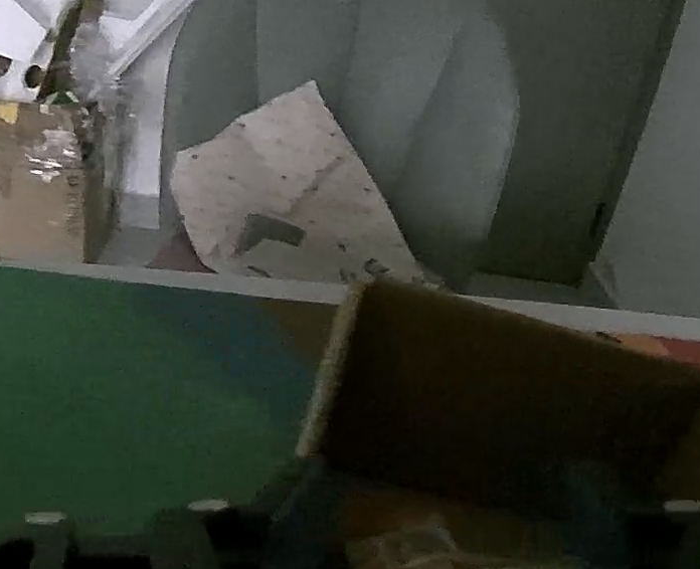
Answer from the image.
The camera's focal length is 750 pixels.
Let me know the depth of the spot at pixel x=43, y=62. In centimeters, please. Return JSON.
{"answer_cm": 152.4}

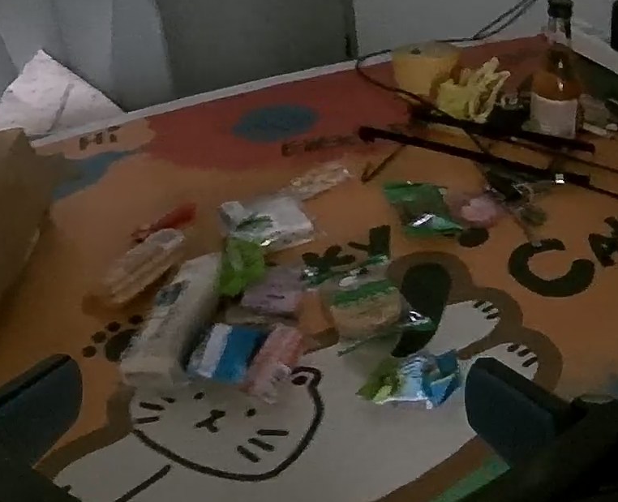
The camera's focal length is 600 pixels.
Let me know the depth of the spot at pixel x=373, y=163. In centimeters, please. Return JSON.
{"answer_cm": 57.6}

